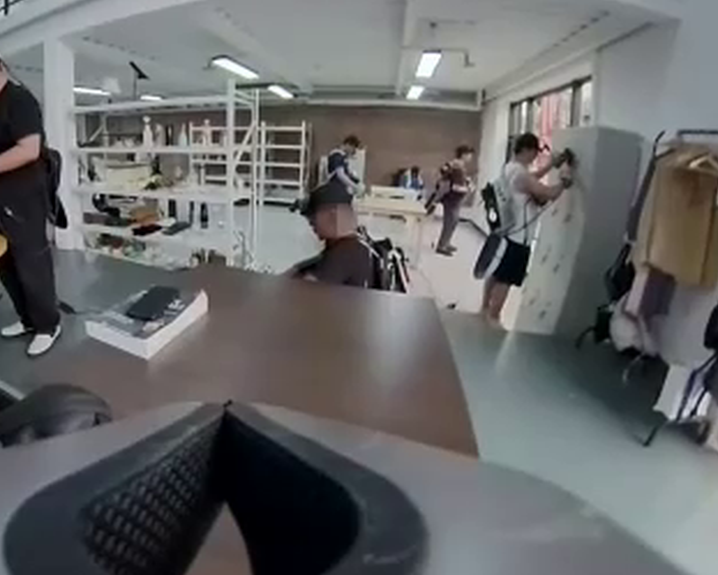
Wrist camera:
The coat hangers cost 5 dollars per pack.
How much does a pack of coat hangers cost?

5 dollars

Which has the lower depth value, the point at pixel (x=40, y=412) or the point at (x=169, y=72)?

The point at pixel (x=40, y=412).

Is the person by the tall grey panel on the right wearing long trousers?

No, black shorts

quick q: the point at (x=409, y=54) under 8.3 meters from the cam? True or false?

True.

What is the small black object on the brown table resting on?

A thick white book or box

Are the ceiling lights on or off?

The ceiling lights are on.

